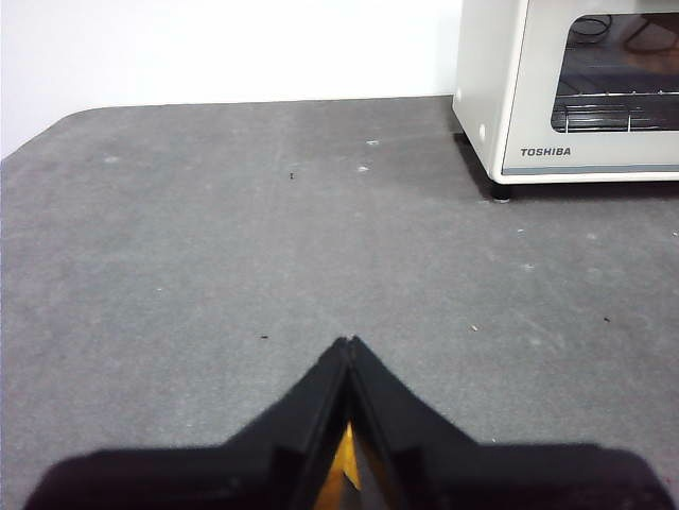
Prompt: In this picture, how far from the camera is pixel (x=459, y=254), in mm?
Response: 378 mm

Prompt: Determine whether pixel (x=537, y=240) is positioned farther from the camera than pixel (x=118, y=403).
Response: yes

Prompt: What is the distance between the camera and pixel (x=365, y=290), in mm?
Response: 345 mm

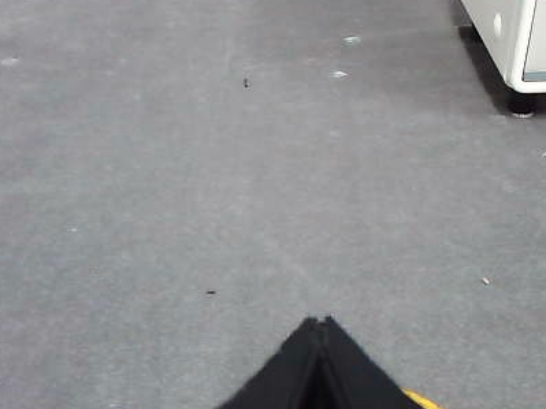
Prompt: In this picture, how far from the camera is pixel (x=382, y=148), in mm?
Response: 408 mm

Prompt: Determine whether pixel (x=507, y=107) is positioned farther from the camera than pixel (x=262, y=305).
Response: yes

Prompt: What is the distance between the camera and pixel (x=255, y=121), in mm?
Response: 451 mm

